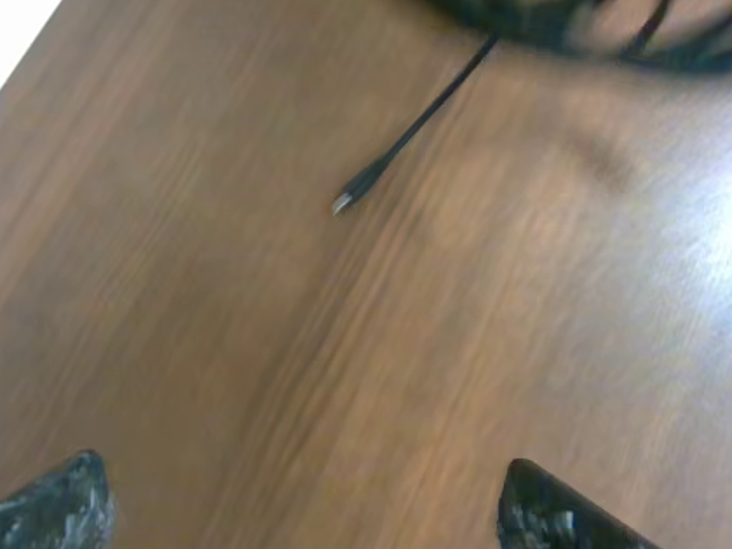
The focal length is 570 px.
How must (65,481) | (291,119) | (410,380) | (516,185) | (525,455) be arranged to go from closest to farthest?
(65,481) → (525,455) → (410,380) → (516,185) → (291,119)

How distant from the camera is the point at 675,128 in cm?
37.6

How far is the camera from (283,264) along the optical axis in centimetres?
38.7

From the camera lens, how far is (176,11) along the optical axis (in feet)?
1.64

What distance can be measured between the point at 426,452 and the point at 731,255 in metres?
0.21

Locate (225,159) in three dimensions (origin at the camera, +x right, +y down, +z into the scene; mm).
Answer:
(-108, -88, 429)

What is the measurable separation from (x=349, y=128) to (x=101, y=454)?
0.937 ft

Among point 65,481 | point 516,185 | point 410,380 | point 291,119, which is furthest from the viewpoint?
point 291,119

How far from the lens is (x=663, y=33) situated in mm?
403

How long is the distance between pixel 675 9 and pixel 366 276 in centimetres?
28.2

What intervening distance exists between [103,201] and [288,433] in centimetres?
24.3

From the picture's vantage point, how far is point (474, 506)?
0.31 meters

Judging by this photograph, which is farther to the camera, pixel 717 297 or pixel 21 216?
pixel 21 216

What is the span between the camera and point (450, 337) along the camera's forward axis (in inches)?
13.76

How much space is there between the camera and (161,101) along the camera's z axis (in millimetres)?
463

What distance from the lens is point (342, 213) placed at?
1.292 feet

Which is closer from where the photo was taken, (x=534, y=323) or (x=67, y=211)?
(x=534, y=323)

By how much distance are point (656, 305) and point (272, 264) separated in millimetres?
237

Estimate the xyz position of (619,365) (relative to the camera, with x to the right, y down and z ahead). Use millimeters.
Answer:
(141, 51, 328)

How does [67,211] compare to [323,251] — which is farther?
[67,211]

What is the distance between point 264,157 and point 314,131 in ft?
0.14

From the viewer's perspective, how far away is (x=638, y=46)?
1.321 feet

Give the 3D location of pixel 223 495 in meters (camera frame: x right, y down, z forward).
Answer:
(-0.087, 0.135, 0.335)
